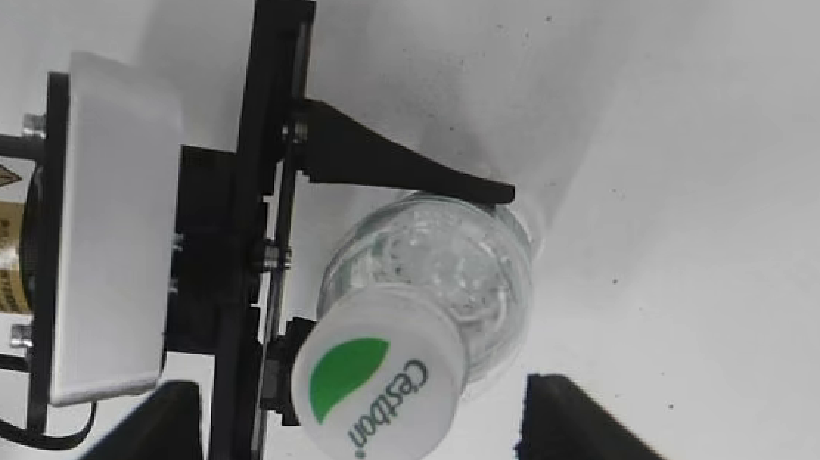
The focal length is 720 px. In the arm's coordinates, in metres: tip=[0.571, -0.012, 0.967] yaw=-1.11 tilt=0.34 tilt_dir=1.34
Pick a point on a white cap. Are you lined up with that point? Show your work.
White cap: pixel (378, 375)
Going straight down, the gripper lands at: (377, 409)
Offset right in the image ≈ 0.000 m
Offset up in the image ≈ 0.007 m
Image right, in the arm's axes = (cos(yaw), sin(yaw)) = (cos(-1.11), sin(-1.11)) = (0.445, -0.896)
Image up, in the arm's axes = (-sin(yaw), cos(yaw)) = (0.896, 0.445)
Move = offset right · image right + offset up · image up = 0.000 · (0.445, -0.896) + 0.007 · (0.896, 0.445) = (0.006, 0.003) m
New position = tip + move = (0.571, -0.012) + (0.006, 0.003) = (0.577, -0.009) m
Distance to move = √(0.006² + 0.003²) = 0.007 m
Lined up (within 0.02 m)? 0.007 < 0.02, so yes
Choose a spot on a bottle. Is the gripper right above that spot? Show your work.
Bottle: pixel (424, 300)
Going straight down, the gripper lands at: (377, 409)
Offset right in the image ≈ 0.006 m
Offset up in the image ≈ 0.017 m
Image right, in the arm's axes = (cos(yaw), sin(yaw)) = (cos(-1.11), sin(-1.11)) = (0.445, -0.896)
Image up, in the arm's axes = (-sin(yaw), cos(yaw)) = (0.896, 0.445)
Move = offset right · image right + offset up · image up = 0.006 · (0.445, -0.896) + 0.017 · (0.896, 0.445) = (0.018, 0.002) m
New position = tip + move = (0.571, -0.012) + (0.018, 0.002) = (0.589, -0.010) m
Distance to move = √(0.018² + 0.002²) = 0.018 m
Lined up (within 0.02 m)? 0.018 < 0.02, so yes
